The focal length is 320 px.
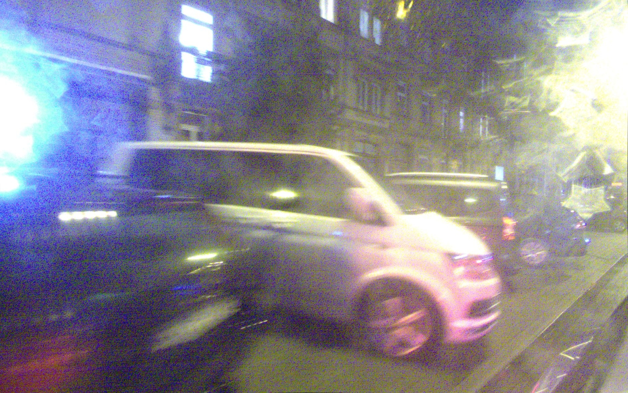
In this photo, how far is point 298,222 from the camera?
3.19 metres

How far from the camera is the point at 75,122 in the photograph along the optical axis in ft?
30.2

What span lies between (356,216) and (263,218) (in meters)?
0.95

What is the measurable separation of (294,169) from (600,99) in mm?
35944

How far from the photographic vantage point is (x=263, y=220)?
3.31 m

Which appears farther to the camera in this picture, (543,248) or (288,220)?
(543,248)

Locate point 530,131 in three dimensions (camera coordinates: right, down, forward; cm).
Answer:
(2304, -613, 3397)

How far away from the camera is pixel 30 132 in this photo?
8443 mm

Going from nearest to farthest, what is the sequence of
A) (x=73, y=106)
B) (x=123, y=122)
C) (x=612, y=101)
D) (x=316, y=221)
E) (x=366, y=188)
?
(x=366, y=188) < (x=316, y=221) < (x=73, y=106) < (x=123, y=122) < (x=612, y=101)

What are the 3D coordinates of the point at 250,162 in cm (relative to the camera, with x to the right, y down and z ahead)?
(-64, -31, 351)

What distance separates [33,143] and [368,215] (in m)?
9.66

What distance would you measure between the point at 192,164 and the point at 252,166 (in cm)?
79

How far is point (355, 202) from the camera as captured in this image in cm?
290

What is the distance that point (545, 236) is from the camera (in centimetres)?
673

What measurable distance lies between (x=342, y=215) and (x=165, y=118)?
30.8 feet

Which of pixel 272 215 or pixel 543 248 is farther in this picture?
pixel 543 248

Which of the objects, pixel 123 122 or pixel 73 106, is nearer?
pixel 73 106

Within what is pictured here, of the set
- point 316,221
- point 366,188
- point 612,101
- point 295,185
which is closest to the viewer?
point 366,188

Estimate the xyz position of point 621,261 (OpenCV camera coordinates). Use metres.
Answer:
(7.07, 1.51, 7.36)

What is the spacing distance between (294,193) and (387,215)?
1111mm

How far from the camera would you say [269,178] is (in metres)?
3.39

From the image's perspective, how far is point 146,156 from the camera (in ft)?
13.3

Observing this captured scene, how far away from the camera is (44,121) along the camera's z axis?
8.59m
